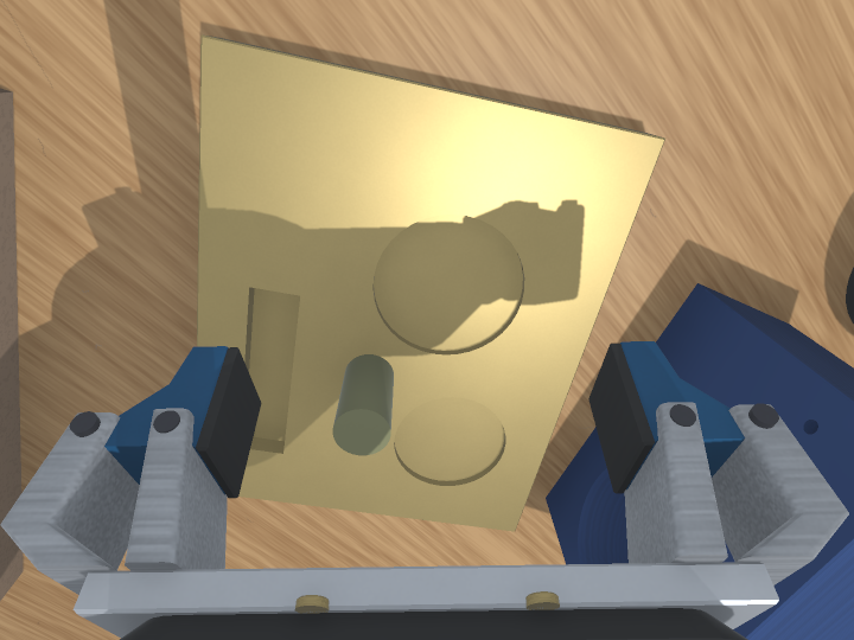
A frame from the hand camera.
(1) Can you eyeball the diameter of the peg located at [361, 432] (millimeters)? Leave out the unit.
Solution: 18
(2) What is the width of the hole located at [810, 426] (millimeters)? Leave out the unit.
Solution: 4
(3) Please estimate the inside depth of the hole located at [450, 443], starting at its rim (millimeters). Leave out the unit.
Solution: 3
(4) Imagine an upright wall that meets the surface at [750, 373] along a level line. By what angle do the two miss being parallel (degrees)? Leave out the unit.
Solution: 0
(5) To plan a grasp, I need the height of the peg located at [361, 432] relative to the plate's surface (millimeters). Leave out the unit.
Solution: 34
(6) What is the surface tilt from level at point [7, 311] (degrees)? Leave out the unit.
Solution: 90
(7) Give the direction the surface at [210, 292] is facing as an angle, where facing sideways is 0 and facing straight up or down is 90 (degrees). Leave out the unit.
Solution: 90
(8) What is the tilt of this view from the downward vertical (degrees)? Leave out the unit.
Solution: 26
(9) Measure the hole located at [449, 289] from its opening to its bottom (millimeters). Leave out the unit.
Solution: 3
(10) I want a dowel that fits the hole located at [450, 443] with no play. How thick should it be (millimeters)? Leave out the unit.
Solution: 45
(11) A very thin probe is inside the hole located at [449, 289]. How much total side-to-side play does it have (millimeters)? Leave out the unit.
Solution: 52
